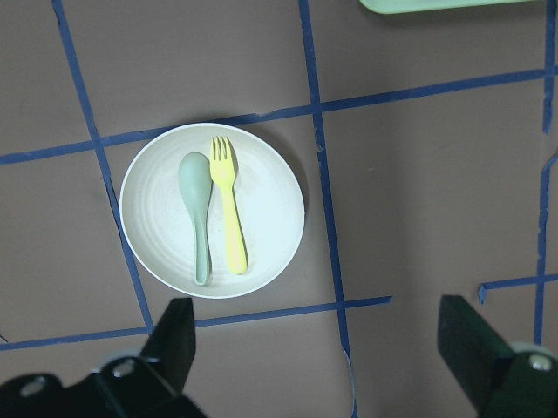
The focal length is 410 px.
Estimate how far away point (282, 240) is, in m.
0.465
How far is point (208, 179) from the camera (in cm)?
44.7
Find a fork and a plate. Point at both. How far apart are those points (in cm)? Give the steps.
Fork: pixel (221, 167), depth ≈ 43.1 cm
Plate: pixel (270, 205), depth ≈ 46.2 cm
Difference in the image plane ≈ 6.4 cm
Depth difference = 46.2 − 43.1 = 3.1 cm
Distance = √(difference in the image plane² + depth difference²) = √(6.4² + 3.1²) = 7.1 cm
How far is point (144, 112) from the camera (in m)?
0.433
